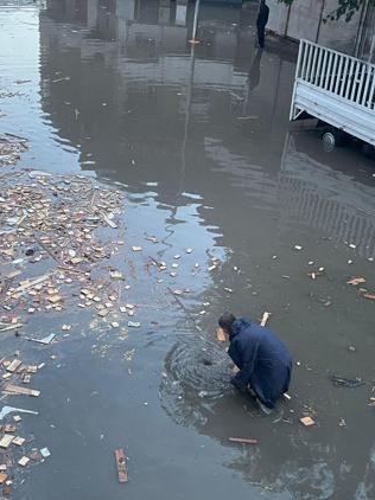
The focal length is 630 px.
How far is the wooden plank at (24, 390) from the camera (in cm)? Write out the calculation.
Edge pixels: (4, 388), (40, 393)
Actual span ≈ 40.1 cm
Span in pixels = √((40 - 4)² + (393 - 388)²) = 36 px
Distance from the camera = focal length · actual span / span in pixels = 630 · 40.1 / 36 = 701.8 cm
